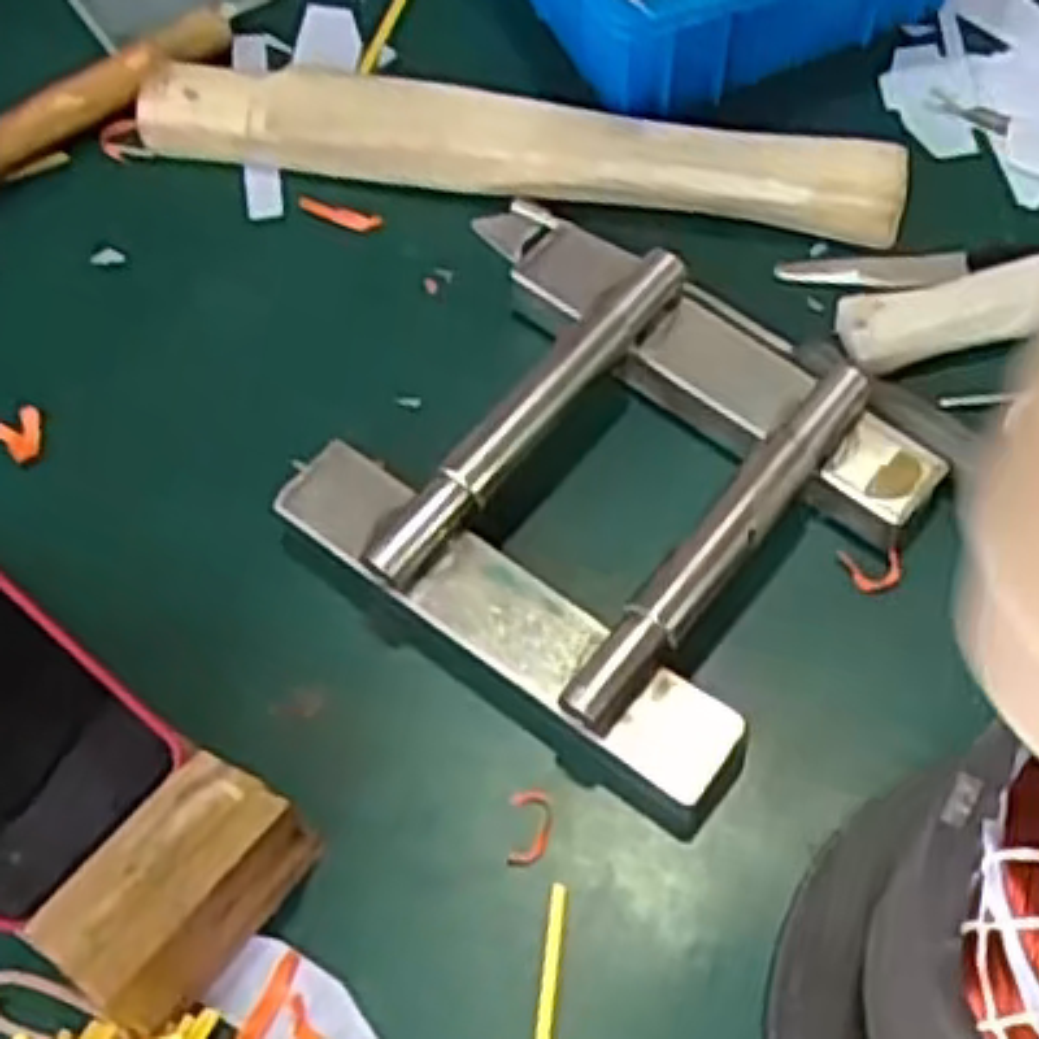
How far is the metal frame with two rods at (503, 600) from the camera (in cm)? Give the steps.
Edge pixels: (472, 225), (900, 534)
True size ≈ 20.5 cm
Size in the image = √((900 − 472)² + (534 − 225)²) = 528 px
Focal length ≈ 1470 px
Distance = focal length × true size / size in the image = 1470 × 20.5 / 528 = 57.1 cm
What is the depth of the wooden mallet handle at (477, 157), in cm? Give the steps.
Edge pixels: (136, 98), (906, 196)
True size ≈ 33.7 cm
Size in the image = √((906 − 136)² + (196 − 98)²) = 776 px
Distance = focal length × true size / size in the image = 1470 × 33.7 / 776 = 63.8 cm
